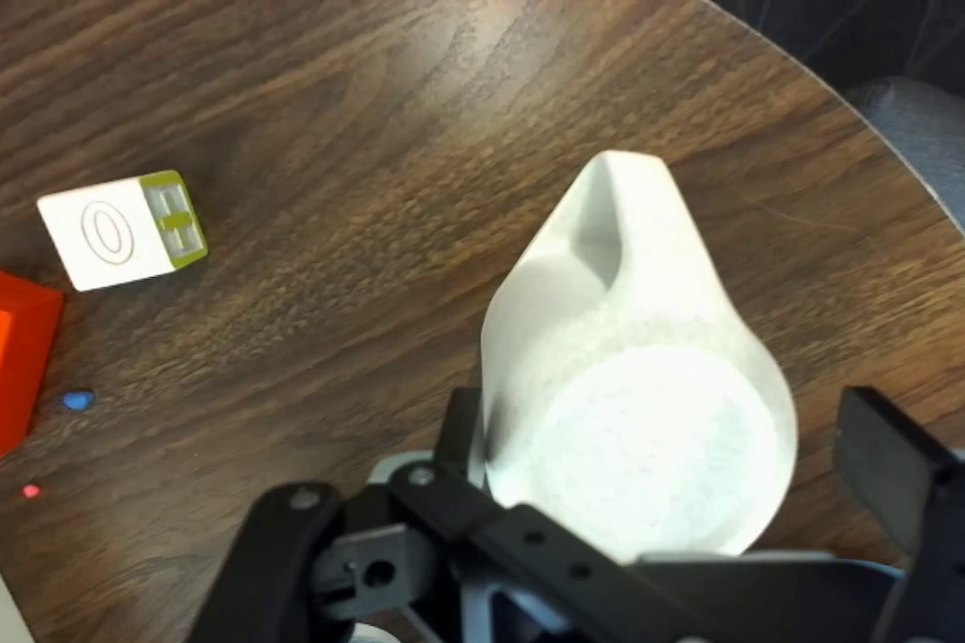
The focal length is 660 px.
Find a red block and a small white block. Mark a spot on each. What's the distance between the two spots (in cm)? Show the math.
Red block: pixel (0, 363), depth ≈ 21.4 cm
Small white block: pixel (122, 231), depth ≈ 20.5 cm
Difference across the image ≈ 6.2 cm
Depth difference = 21.4 − 20.5 = 0.9 cm
Straight-line distance = √(difference across the image² + depth difference²) = √(6.2² + 0.9²) = 6.3 cm
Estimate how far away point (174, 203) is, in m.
0.220
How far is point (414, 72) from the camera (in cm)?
22.9
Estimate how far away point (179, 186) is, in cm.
22.8
